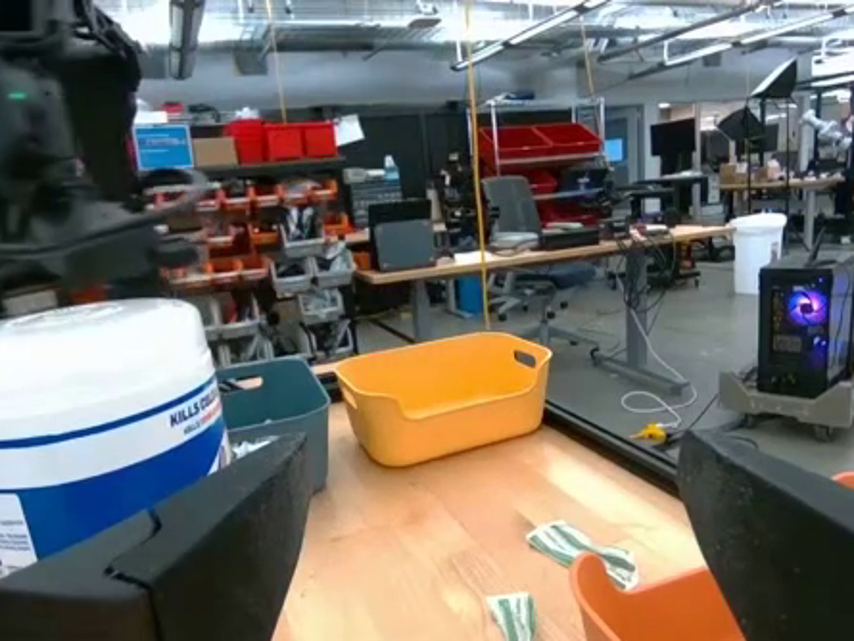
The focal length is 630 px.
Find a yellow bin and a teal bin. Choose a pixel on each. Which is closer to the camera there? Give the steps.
Yellow bin: at (436, 413), depth ≈ 57.0 cm
Teal bin: at (273, 396), depth ≈ 67.6 cm
Depths: 57.0 < 67.6
Answer: yellow bin
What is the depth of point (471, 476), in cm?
54.9
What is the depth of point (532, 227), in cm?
330.4
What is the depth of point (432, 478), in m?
0.553
